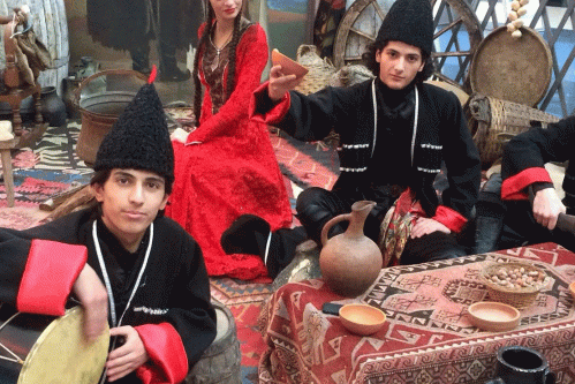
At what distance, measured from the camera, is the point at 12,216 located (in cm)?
472

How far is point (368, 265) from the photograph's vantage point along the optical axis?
276cm

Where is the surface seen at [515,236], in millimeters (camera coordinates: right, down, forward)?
(1175, 233, 3903)

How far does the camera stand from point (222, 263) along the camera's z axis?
4.09 meters

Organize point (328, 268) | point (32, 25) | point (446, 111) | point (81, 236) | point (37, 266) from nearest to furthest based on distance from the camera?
point (37, 266) → point (81, 236) → point (328, 268) → point (446, 111) → point (32, 25)

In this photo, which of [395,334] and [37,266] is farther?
[395,334]

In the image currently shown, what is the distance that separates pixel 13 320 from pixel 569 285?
204cm

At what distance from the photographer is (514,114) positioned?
5.46m

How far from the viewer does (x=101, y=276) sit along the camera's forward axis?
7.40 feet

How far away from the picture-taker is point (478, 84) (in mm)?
6355

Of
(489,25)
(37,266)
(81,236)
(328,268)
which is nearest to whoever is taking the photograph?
(37,266)

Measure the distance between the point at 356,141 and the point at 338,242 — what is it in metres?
0.95

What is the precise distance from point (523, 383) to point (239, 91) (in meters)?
2.29

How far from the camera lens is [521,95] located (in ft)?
20.2

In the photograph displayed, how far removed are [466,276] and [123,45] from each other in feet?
16.5

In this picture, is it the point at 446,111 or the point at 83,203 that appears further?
the point at 83,203

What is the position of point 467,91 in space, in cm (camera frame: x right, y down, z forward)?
(153, -85, 651)

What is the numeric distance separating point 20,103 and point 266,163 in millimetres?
2652

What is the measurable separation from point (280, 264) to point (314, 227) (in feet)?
1.05

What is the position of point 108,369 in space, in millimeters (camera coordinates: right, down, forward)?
(-529, 525, 2204)

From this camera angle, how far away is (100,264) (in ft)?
7.40

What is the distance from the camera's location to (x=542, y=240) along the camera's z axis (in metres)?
3.81
